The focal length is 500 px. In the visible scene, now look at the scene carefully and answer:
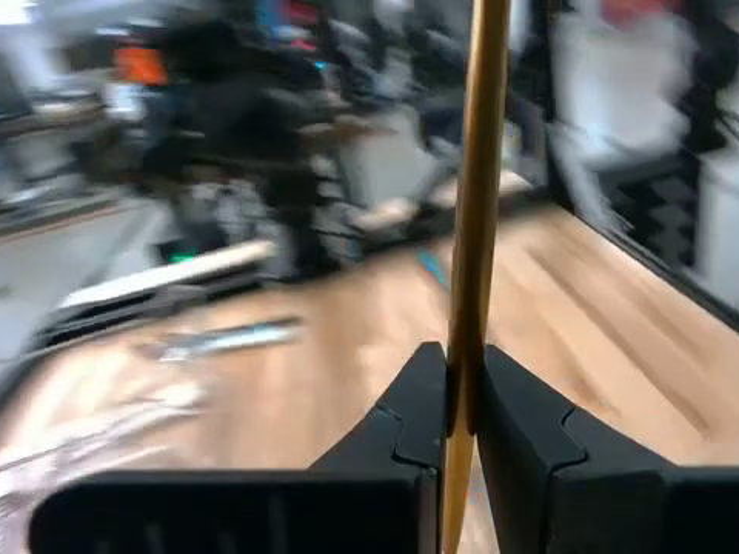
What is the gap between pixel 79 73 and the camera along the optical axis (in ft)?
14.072

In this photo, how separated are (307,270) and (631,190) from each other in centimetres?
47.9

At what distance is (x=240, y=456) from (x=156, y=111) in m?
0.279

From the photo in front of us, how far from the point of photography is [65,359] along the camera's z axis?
2.207ft

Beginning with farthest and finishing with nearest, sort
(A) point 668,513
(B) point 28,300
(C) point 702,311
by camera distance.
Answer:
(B) point 28,300
(C) point 702,311
(A) point 668,513

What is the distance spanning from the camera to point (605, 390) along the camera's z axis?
38.6 centimetres

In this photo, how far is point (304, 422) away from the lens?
1.476 feet

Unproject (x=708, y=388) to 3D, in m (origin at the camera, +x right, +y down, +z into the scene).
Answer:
(0.262, 0.086, 0.359)

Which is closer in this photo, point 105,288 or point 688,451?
point 688,451

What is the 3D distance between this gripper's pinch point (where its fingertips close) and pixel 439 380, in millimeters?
26

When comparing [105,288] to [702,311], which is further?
[105,288]

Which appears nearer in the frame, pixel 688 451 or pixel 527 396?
pixel 527 396

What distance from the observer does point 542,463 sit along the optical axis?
0.191 feet

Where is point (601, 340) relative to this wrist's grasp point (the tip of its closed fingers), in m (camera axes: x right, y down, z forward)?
(0.192, 0.039, 0.331)

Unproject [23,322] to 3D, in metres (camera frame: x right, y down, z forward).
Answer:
(-1.981, 0.263, 3.050)

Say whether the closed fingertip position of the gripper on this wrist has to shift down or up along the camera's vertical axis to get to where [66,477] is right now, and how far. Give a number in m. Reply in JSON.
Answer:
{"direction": "down", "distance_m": 0.156}

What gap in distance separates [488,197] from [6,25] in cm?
527.6

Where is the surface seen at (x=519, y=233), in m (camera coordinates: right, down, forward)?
(0.206, -0.060, 0.667)

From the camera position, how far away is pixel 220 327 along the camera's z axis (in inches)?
25.45

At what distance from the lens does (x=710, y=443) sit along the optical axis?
319 millimetres

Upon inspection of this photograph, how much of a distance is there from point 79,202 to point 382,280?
15.747 feet

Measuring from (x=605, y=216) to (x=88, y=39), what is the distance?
4.768m

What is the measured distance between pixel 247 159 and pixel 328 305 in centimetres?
29.9

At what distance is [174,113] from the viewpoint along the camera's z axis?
13.66 inches

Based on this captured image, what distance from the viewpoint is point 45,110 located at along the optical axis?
4.355 meters

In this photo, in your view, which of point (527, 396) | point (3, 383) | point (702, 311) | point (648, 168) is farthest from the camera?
point (648, 168)

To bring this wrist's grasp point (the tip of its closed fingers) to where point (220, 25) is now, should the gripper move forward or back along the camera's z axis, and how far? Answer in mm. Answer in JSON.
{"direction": "forward", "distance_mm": 257}
